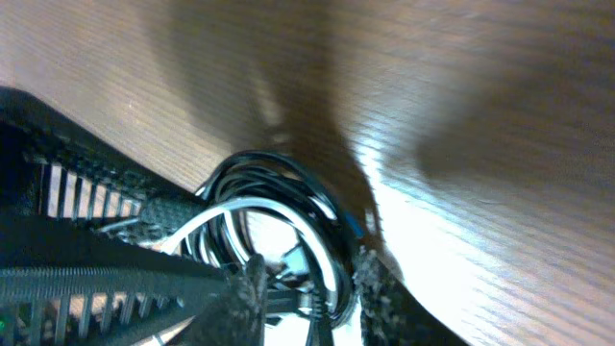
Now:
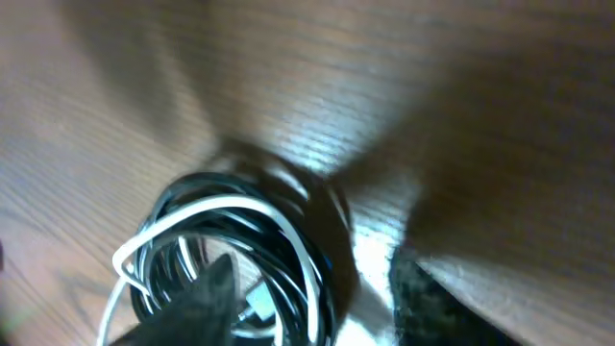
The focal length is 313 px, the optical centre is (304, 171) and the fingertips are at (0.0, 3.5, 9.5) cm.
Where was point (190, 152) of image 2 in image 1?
[251, 128]
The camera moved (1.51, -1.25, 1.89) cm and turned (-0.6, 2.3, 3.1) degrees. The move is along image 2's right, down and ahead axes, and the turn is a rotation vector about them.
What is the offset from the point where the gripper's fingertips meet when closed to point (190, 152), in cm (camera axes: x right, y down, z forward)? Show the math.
In image 1: (251, 128)
Lens distortion: small
Corrected for the turn = (251, 128) rotated by (0.6, -2.3, -3.1) degrees = (236, 128)
Disparity in x = 236 - 190 = 46 px
Pixels from centre = 236 - 304 = -68 px
Depth = (focal length * move right - pixels from centre * move ahead) / disparity = (313 * 1.51 - (-68) * 1.89) / 46 = (472.63 - (-128.52)) / 46 = 601.15 / 46 = 13.1 cm
Right of the camera = (x - centre x) * depth / focal length = (190 - 304) * 13.1 / 313 = -4.8 cm
Down from the camera = (y - centre y) * depth / focal length = (152 - 171) * 13.1 / 313 = -0.8 cm
From the fingertips = (right, down, depth) - fingertips = (-4.8, -0.8, 13.1) - (0.0, 3.5, 9.5) = (-4.8, -4.3, 3.6) cm
Would closing now pinch that exact spot? no
